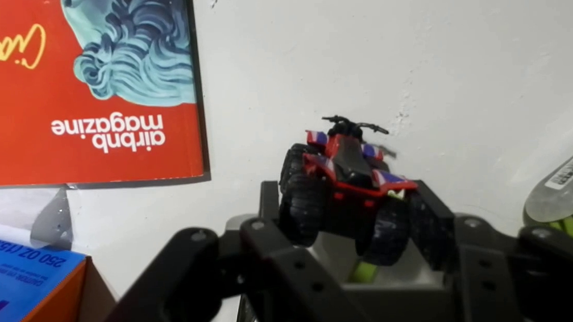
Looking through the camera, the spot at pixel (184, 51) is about 20.6 centimeters away.
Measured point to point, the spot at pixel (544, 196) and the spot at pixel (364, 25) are 13.6 centimeters apart.
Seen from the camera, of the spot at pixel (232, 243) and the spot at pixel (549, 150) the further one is the spot at pixel (549, 150).
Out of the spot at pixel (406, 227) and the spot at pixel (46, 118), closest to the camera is the spot at pixel (406, 227).
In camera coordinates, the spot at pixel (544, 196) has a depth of 21.4 centimeters.
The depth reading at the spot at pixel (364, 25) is 21.0 centimeters.
